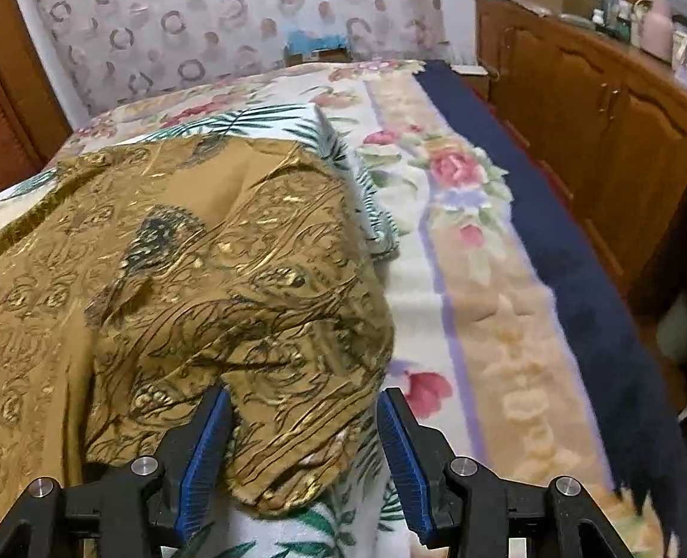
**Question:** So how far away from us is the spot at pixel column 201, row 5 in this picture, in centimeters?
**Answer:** 144.0 cm

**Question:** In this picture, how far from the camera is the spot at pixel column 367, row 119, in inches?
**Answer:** 35.2 in

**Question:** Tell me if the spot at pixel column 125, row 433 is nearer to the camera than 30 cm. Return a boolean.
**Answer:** true

